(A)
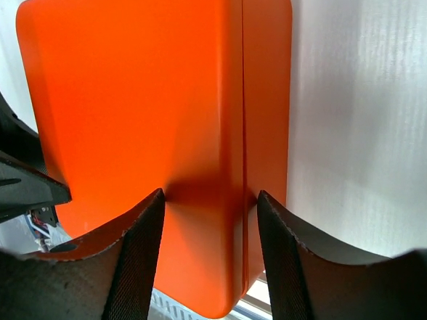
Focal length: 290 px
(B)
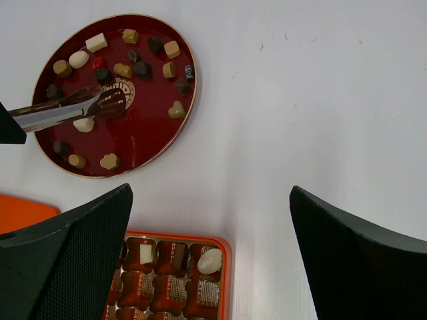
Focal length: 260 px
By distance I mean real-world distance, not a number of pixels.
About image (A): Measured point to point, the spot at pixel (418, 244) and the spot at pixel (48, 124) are 24.4cm apart.
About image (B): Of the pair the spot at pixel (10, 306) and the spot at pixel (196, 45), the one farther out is the spot at pixel (196, 45).
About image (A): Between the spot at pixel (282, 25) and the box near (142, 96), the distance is 7.8cm.
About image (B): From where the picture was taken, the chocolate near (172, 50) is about 44.3cm away.
